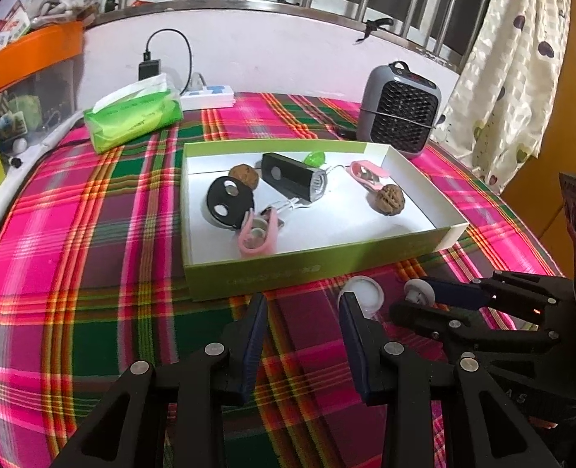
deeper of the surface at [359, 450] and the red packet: No red packet in this image.
the surface at [286, 326] or the surface at [93, 205] in front: The surface at [286, 326].
the green-and-white tray box located at [303, 270] depth (from camera): 15.5 cm.
the surface at [202, 241]–the surface at [399, 369] distance: 15.4 cm.
green tissue pack in view: Yes.
